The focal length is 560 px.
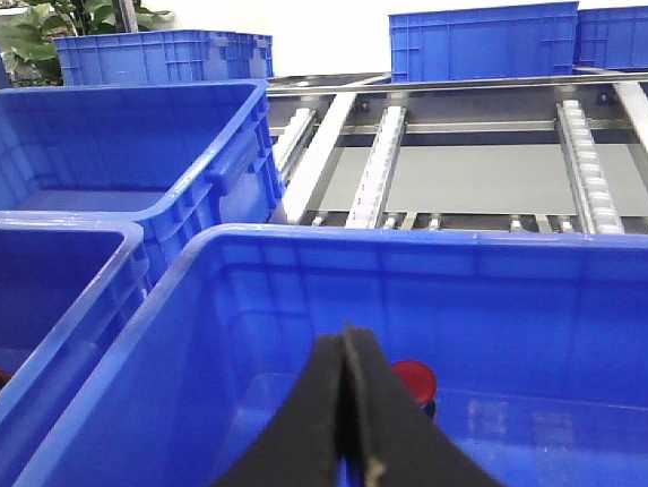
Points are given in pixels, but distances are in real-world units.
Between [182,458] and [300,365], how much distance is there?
0.133m

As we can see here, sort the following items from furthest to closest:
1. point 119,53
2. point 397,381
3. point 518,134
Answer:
point 119,53, point 518,134, point 397,381

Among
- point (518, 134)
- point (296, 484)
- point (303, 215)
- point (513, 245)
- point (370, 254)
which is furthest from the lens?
point (518, 134)

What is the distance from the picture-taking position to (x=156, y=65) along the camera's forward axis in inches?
58.08

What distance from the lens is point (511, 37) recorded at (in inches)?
51.29

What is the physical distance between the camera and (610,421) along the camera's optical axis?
439mm

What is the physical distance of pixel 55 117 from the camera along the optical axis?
80.5 centimetres

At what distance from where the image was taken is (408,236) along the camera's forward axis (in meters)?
0.404

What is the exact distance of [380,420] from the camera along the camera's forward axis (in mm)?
80

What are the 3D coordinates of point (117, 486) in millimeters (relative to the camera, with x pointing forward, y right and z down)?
(333, -120, 140)

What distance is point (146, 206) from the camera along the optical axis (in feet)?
2.607

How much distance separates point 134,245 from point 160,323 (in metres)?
0.091

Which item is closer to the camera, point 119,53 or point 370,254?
point 370,254

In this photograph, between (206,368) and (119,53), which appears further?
(119,53)

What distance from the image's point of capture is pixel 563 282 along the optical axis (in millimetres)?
389

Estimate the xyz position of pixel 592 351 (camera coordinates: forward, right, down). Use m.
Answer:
(0.420, 0.201, 0.081)

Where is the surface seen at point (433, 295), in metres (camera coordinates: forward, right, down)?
(0.422, 0.083, 0.039)

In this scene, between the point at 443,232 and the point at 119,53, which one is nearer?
the point at 443,232

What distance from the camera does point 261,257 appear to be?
1.443 feet

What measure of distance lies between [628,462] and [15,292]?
54.0cm

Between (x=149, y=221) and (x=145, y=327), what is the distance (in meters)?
0.134

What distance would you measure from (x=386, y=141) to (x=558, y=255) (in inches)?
23.02

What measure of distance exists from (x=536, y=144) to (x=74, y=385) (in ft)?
2.897
